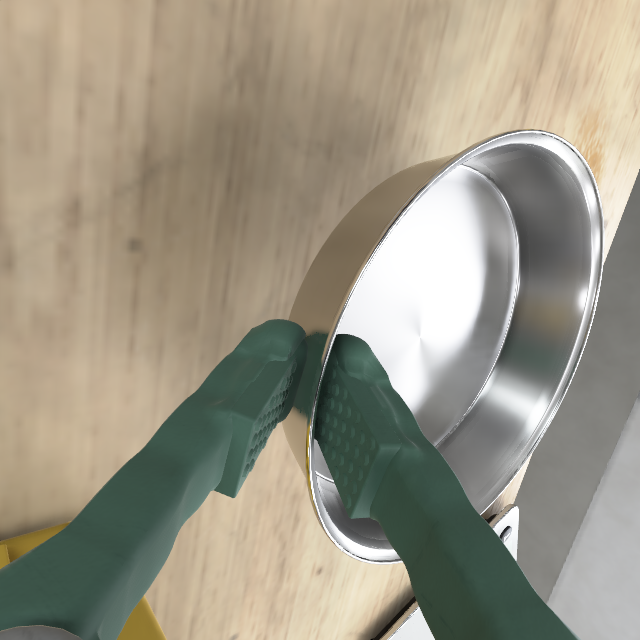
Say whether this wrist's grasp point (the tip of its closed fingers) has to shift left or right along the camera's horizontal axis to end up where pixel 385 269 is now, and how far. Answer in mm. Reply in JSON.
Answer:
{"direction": "right", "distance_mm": 26}

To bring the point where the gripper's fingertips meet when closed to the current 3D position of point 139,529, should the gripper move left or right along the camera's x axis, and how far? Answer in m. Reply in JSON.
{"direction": "left", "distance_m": 0.021}

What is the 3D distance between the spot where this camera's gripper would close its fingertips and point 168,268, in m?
0.072

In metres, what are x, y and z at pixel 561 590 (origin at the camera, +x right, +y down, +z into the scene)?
(1.372, 1.536, 2.723)

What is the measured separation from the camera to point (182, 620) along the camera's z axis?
0.247 metres

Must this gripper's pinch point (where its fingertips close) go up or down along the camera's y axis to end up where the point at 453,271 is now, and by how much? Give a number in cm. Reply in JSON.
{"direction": "up", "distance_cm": 3.2}

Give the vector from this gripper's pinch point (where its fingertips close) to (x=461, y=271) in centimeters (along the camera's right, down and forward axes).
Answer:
(5.9, -3.3, 5.1)

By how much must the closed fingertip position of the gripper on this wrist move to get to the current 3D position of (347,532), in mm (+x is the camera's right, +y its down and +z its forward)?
(13, 53, 17)

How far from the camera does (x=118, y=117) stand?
148 mm

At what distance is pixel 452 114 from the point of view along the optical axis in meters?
0.236

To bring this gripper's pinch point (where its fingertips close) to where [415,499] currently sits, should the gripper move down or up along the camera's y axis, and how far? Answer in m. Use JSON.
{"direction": "down", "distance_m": 0.020}

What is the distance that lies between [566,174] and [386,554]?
0.468ft

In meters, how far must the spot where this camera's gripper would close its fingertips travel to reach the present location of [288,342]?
0.020

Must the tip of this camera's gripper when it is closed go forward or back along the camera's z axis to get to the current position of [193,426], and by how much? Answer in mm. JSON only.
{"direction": "back", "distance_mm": 47}

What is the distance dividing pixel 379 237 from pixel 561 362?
14.2 cm

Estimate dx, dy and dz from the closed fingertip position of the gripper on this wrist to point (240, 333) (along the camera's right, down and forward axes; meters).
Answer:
(-0.030, -0.008, 0.070)

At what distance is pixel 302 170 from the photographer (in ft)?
0.639

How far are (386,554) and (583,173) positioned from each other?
14.5 centimetres

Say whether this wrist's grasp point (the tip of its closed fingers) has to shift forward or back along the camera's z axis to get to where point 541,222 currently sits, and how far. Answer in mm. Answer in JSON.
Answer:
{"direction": "forward", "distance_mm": 55}

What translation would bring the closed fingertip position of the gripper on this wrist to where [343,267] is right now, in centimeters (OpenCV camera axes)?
(1.0, -2.7, -1.3)
